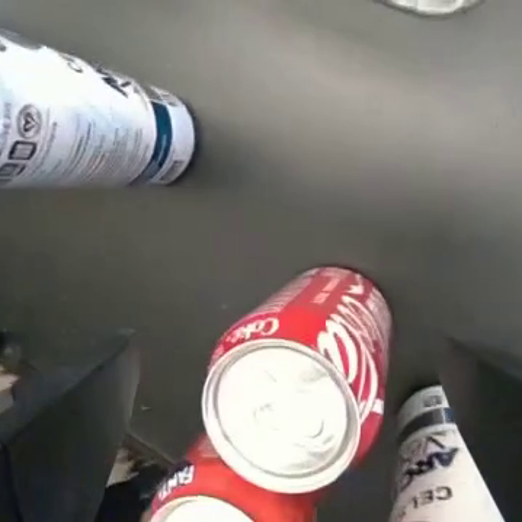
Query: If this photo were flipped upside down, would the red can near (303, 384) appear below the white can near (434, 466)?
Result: yes
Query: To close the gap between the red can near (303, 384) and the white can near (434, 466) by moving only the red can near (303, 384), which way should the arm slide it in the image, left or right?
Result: right
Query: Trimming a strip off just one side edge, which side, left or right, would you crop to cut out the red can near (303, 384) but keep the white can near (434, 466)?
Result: left
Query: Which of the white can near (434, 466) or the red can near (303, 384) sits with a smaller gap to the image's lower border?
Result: the white can
